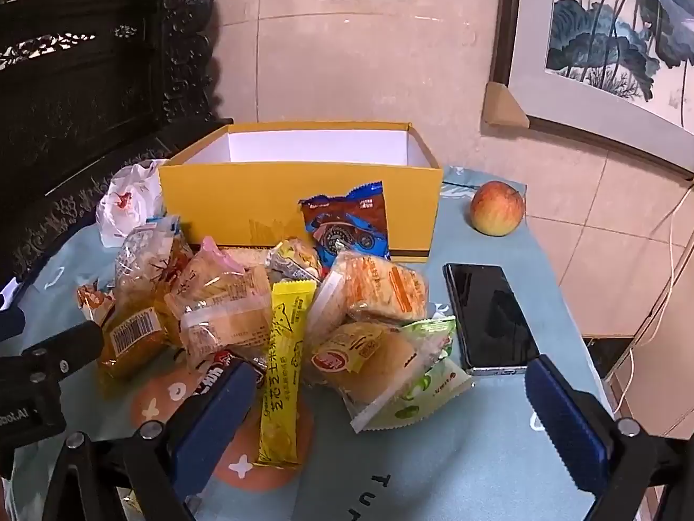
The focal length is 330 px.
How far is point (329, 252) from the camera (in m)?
0.306
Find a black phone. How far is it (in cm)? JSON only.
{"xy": [488, 318], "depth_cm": 31.0}
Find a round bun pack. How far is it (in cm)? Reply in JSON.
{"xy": [374, 355], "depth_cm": 19.5}
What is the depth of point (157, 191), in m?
0.410
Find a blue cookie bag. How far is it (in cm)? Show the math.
Pixel: (348, 222)
Endpoints: (310, 235), (386, 219)
Span in pixels = sqrt((386 - 310)^2 + (235 - 219)^2) = 78 px
True span ≈ 7.5 cm
Depth = focal length * true span / span in pixels = 330 * 7.5 / 78 = 31.7 cm
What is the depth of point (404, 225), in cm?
35.9
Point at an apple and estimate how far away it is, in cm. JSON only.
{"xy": [497, 209], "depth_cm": 42.3}
